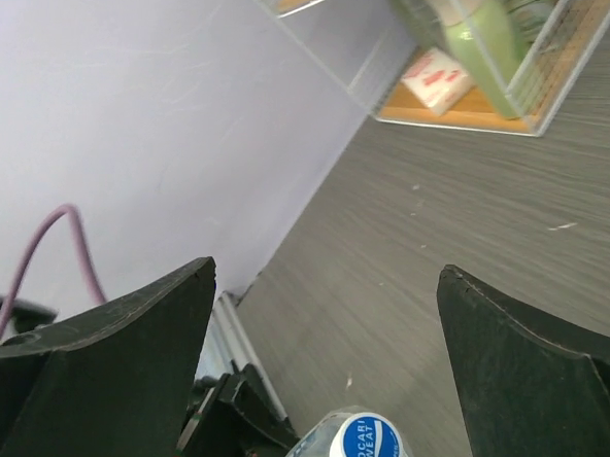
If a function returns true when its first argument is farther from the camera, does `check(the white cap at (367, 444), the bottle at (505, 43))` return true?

no

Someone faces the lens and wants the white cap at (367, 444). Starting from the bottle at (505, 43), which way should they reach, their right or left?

right

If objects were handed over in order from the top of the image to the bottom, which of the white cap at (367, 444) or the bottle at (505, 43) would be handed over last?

the white cap

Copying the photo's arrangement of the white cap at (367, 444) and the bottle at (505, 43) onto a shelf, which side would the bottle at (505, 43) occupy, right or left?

right

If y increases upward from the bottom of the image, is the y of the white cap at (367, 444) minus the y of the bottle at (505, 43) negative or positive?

negative

